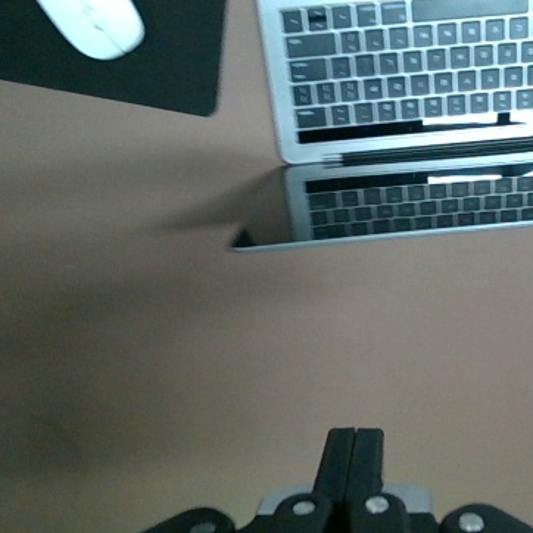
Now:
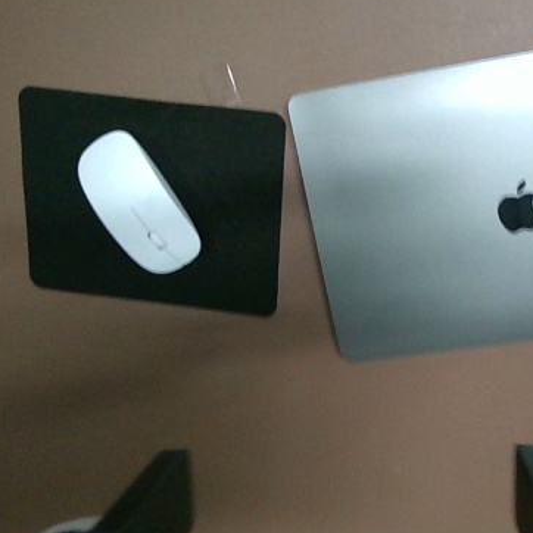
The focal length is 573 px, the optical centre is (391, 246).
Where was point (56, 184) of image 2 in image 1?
out of view
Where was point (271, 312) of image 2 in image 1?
[213, 113]
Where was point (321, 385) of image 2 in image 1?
[260, 190]
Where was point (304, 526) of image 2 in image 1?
[237, 336]
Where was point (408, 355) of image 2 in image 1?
[347, 161]
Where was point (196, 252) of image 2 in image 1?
[139, 39]
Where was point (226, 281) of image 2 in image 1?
[166, 75]
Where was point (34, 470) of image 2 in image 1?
out of view
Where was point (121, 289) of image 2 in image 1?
[53, 77]
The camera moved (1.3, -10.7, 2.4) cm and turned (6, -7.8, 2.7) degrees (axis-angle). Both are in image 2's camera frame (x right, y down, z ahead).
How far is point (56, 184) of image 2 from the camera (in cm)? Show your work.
Match in image 1: out of view, so can't triangulate
Estimated depth ≈ 44.3 cm
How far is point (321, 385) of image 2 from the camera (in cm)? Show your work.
Match in image 1: (260, 190)
Lens distortion: small
With the camera's turn undone = (260, 190) rotated by (-6, 7.8, -2.7) degrees = (339, 255)
Disparity in y = 255 − 385 = -130 px
Pixels from centre = 255 − 246 = 9 px
Depth = (focal length × move down − pixels from centre × move ahead) / disparity = (573 × (-10.7) − 9 × 2.4) / (-130) = (-6131.1 − 21.6) / (-130) = -6152.7 / (-130) = 47.3 cm
